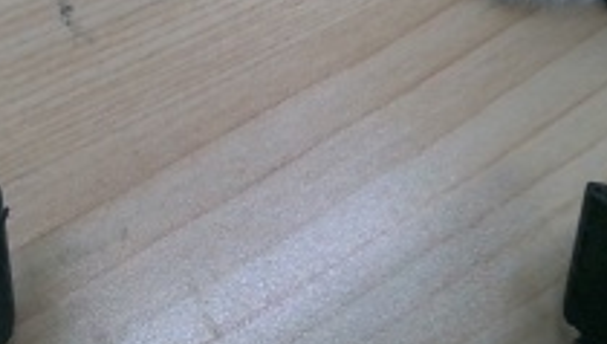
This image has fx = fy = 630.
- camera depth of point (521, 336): 106 millimeters
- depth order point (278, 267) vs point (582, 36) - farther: point (582, 36)
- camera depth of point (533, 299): 109 millimeters
